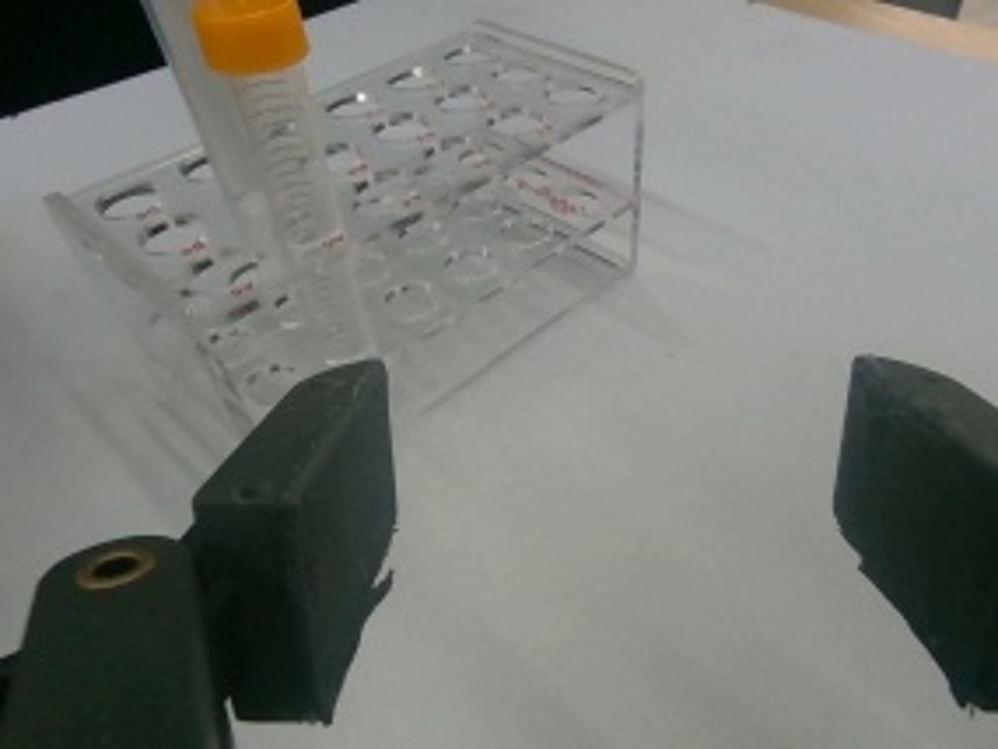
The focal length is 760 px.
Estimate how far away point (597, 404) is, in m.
0.24
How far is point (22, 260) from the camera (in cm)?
30.9
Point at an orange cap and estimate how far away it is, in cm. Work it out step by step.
Location: (250, 54)
Opposite edges: (201, 36), (306, 36)
Size in pixels = 306 − 201 = 105 px
Real size ≈ 2.0 cm
Distance from the camera = focal length × real size / size in pixels = 760 × 2.0 / 105 = 14.5 cm
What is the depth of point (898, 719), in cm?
16.8
